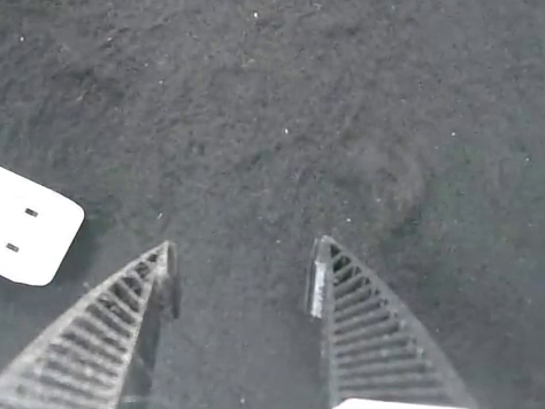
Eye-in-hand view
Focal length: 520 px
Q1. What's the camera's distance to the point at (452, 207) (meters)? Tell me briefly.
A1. Seen from the camera, the point at (452, 207) lies at a depth of 0.184 meters.

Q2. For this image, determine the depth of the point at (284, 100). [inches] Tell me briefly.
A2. The distance between the lens and the point at (284, 100) is 7.4 inches.

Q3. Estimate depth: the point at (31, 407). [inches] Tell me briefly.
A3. The point at (31, 407) lies at roughly 3.1 inches from the camera.

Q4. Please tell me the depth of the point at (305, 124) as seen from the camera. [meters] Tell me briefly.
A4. In camera coordinates, the point at (305, 124) has a depth of 0.186 meters.

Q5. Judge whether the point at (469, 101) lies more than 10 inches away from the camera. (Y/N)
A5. N

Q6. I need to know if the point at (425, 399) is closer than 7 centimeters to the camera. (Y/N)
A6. N

